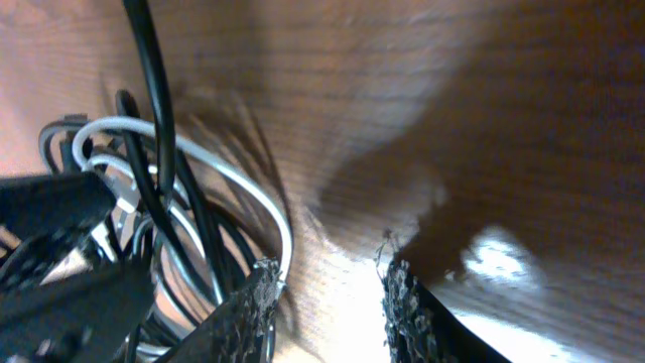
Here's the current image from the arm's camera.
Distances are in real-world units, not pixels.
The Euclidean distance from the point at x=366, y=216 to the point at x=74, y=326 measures 3 in.
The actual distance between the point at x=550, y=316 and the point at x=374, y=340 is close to 2 in.
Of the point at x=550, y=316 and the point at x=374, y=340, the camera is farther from the point at x=374, y=340.
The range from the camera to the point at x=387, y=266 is 4 in.
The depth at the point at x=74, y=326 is 3 in.
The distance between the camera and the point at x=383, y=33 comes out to 3 in.
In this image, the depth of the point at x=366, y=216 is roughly 4 in.
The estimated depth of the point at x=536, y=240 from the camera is 3 in.
